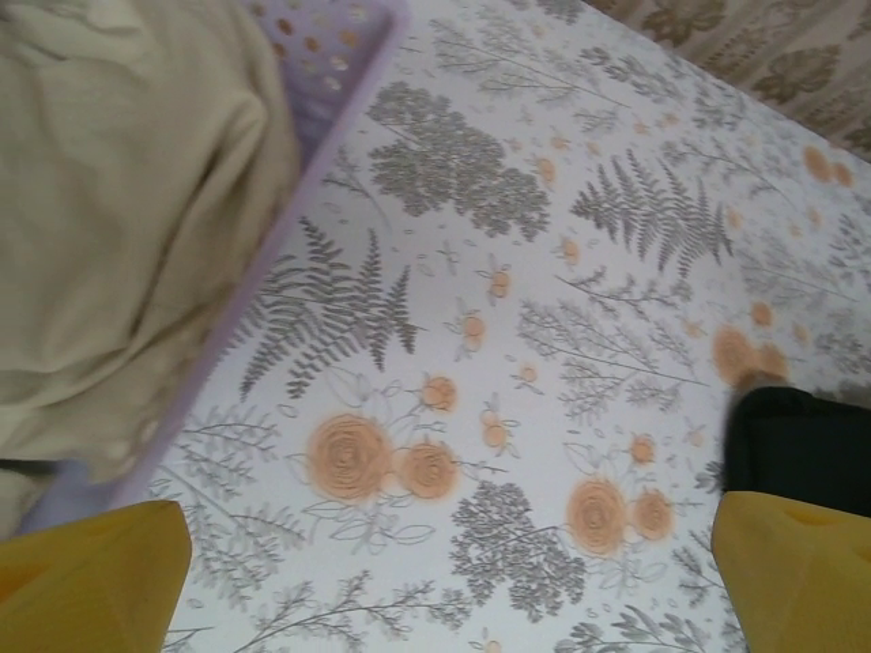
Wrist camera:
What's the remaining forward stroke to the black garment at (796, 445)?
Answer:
Along the gripper's pointing direction, the black garment at (796, 445) lies ahead of the fingertips by 19.4 centimeters.
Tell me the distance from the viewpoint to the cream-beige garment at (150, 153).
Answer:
The cream-beige garment at (150, 153) is at a depth of 18.9 centimeters.
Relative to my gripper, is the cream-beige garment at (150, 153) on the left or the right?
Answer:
With respect to the fingers, the cream-beige garment at (150, 153) is located on the left.
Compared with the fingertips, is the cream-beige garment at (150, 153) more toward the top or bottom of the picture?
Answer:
The cream-beige garment at (150, 153) is nearer the top of the picture than the fingertips.
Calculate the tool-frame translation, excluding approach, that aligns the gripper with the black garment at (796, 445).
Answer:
To center the black garment at (796, 445) on the tool axis, the gripper moves 22.0 centimeters to the right and 13.8 centimeters down.
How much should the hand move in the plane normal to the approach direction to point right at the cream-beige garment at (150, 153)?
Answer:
In the gripper frame, pointing the fingers straight at the cream-beige garment at (150, 153) calls for a shift of 10.6 centimeters to the left and 4.6 centimeters up.
